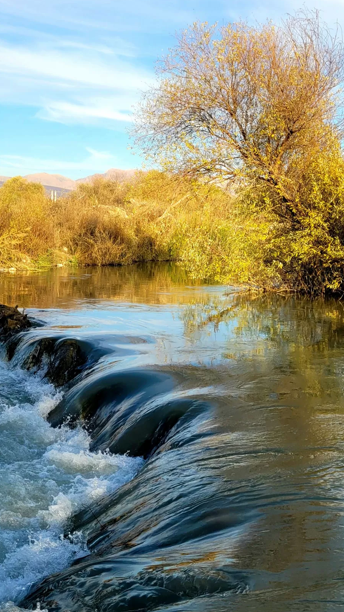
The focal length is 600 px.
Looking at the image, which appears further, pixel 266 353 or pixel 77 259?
pixel 77 259

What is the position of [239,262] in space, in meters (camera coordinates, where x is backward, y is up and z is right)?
(-17.72, 1.29, 1.99)

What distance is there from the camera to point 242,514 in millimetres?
4396

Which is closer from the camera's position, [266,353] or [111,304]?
[266,353]

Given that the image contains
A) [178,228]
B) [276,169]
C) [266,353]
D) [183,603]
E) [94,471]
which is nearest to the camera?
[183,603]

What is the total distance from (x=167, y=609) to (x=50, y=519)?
257cm

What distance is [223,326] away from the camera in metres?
14.6

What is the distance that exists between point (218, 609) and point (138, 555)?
39.3 inches

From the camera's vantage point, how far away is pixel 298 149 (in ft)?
59.4

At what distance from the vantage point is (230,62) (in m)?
17.9

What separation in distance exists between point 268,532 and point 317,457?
5.39 ft

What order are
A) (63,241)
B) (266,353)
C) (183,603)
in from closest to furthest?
(183,603) < (266,353) < (63,241)

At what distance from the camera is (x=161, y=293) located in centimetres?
2301

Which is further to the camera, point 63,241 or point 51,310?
point 63,241

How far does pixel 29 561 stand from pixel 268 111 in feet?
51.4

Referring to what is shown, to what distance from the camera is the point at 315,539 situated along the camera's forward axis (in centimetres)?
389

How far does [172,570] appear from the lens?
3.60 m

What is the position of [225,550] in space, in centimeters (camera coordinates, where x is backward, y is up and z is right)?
(-380, -157, 34)

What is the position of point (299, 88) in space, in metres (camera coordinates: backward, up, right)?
(-17.49, 6.27, 3.68)

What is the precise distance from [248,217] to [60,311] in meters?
6.26

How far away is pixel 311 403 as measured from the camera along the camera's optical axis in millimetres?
7441

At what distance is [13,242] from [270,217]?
1474 cm

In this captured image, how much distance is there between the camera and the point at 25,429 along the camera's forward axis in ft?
27.7
